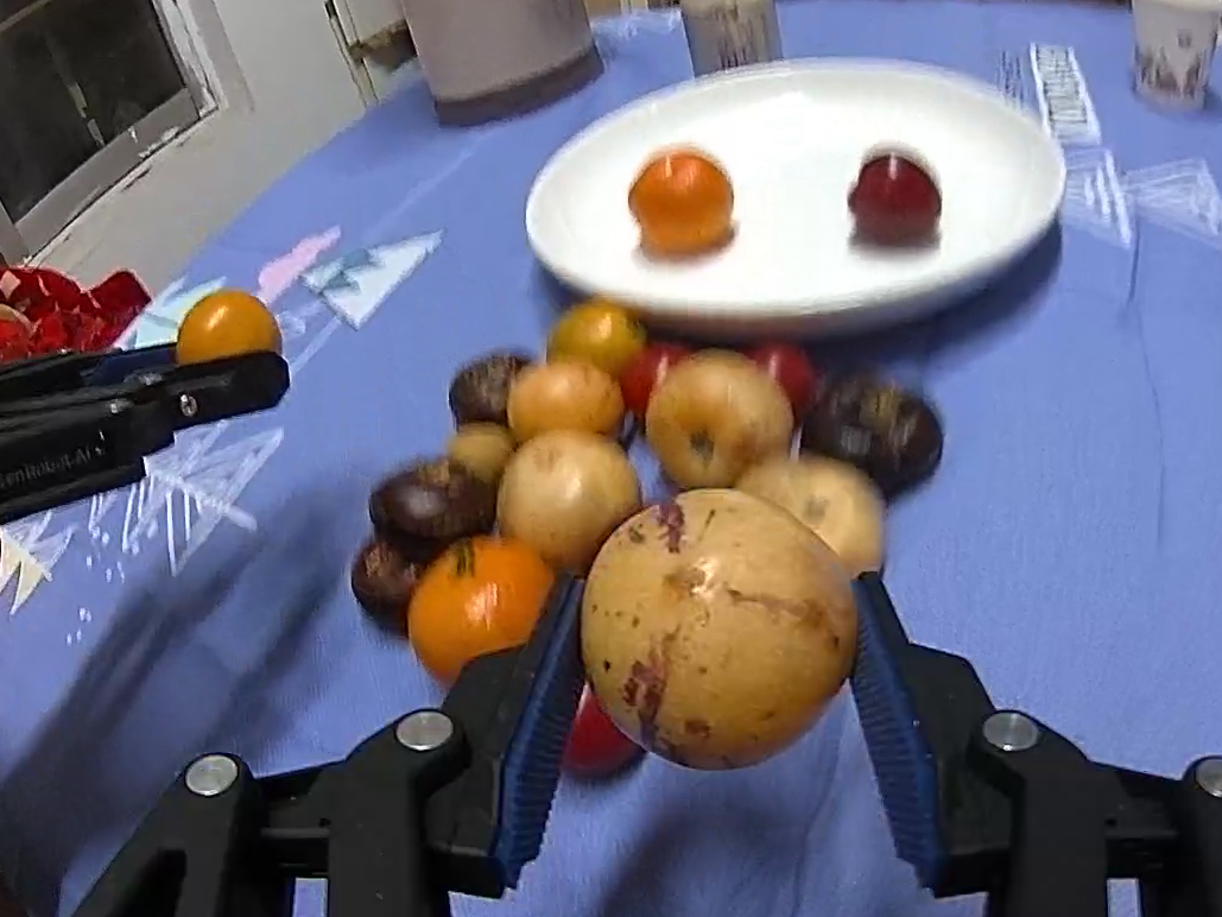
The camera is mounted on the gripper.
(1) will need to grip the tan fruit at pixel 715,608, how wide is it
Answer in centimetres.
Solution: I'd estimate 4.1 centimeters.
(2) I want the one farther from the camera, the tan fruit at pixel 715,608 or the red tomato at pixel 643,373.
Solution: The red tomato is the more distant one.
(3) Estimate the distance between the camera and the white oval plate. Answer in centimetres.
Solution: The camera is 40.7 centimeters from the white oval plate.
